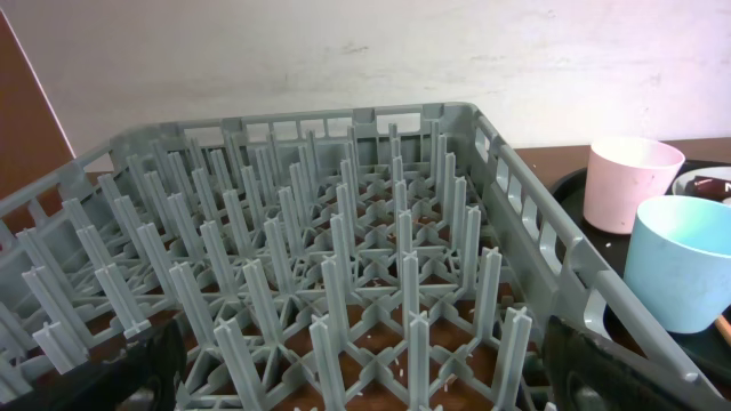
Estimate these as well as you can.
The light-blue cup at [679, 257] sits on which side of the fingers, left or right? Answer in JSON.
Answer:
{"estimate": "right"}
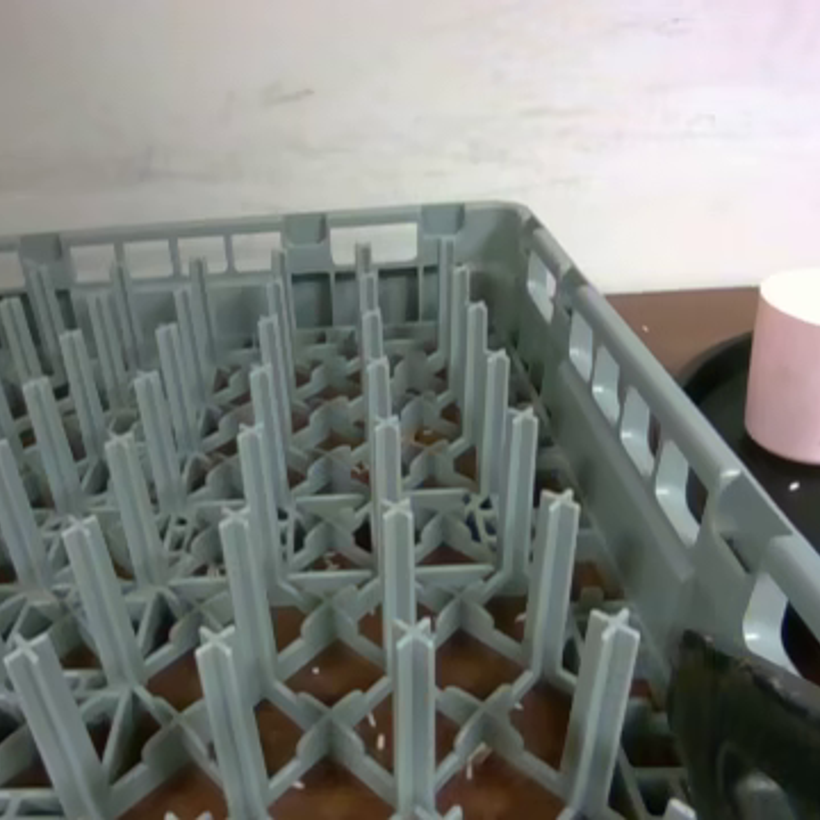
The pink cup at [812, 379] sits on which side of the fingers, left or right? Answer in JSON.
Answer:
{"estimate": "right"}
